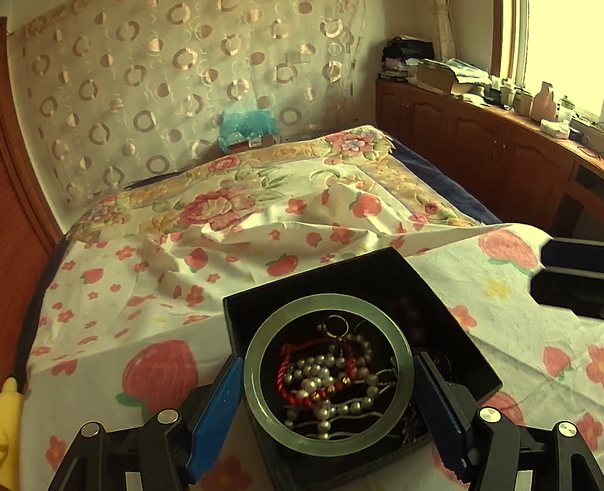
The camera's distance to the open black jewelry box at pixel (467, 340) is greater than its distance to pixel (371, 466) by four centimetres.
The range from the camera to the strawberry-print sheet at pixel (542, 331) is nineteen centimetres.
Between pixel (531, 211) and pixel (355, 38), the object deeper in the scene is pixel (355, 38).
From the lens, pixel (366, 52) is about one hundred seventy-two centimetres away.
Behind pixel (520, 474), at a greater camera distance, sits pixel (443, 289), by fourteen centimetres.
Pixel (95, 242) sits eighty-two centimetres from the camera.
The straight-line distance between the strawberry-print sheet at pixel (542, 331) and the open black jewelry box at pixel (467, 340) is thirteen centimetres.
